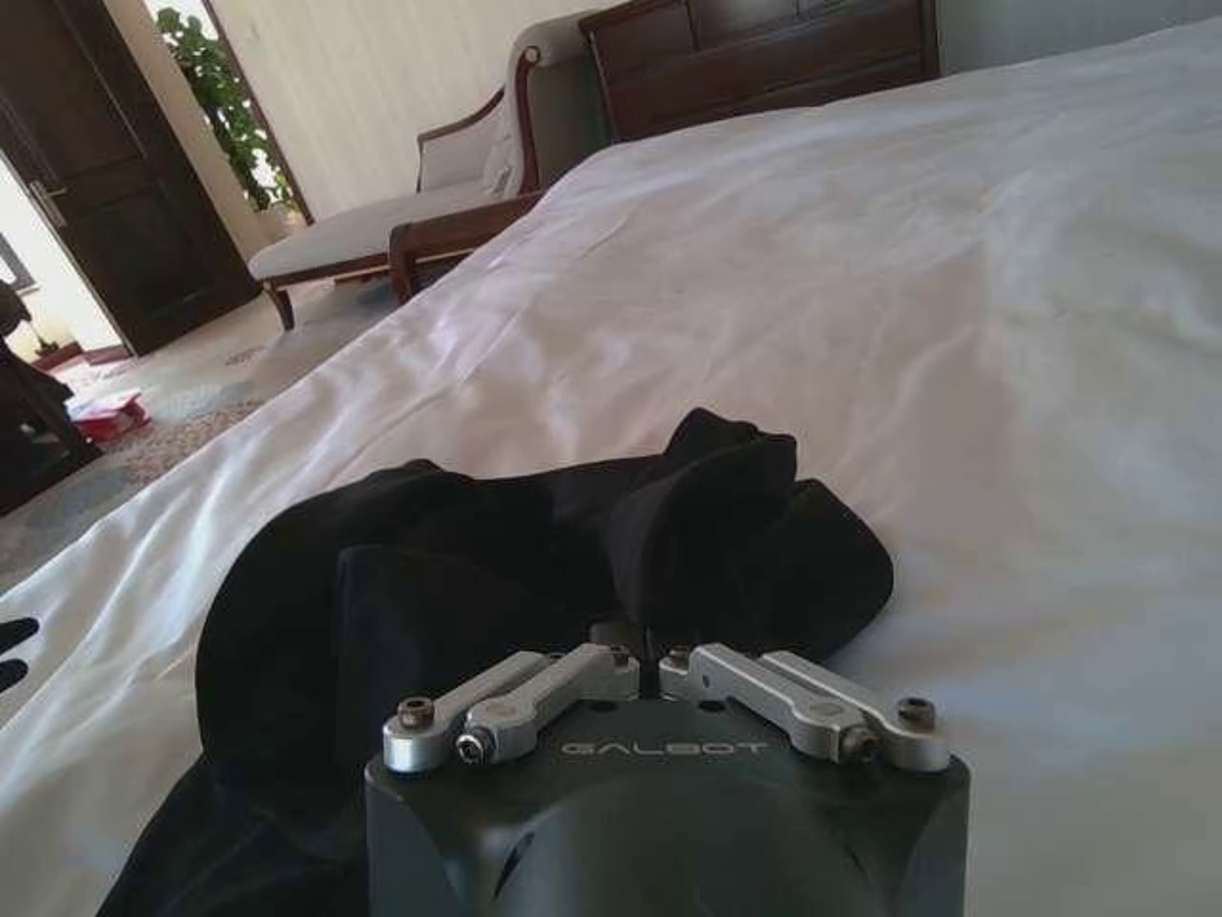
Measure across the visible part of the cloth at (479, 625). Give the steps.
True size ≈ 27.5 cm
Opposite edges: (166, 800), (795, 450)
Size in the image = √((795 − 166)² + (800 − 450)²) = 720 px
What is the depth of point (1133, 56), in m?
0.893
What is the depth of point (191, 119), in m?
4.369
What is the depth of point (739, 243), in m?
0.691
